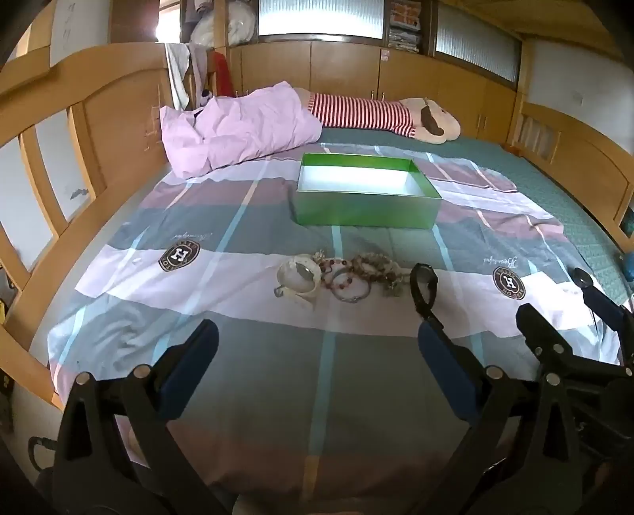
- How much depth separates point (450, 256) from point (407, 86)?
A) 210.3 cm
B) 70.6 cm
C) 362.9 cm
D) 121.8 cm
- B)
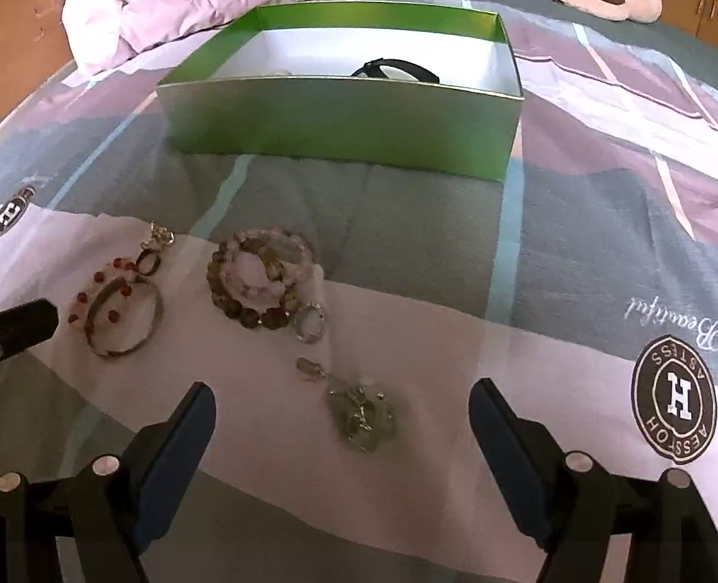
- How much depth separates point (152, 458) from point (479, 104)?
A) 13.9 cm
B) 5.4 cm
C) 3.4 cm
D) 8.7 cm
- A)
